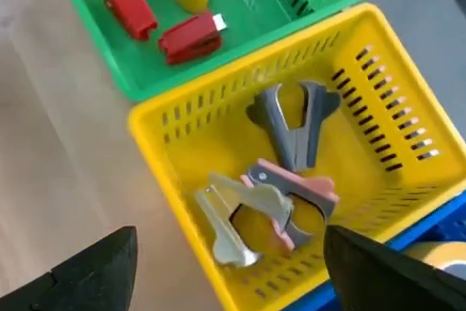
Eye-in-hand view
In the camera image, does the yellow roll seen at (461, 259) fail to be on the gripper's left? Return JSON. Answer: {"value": "yes"}
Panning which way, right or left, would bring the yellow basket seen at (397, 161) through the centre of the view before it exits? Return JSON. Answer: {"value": "right"}
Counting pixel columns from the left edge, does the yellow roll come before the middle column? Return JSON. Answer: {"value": "no"}
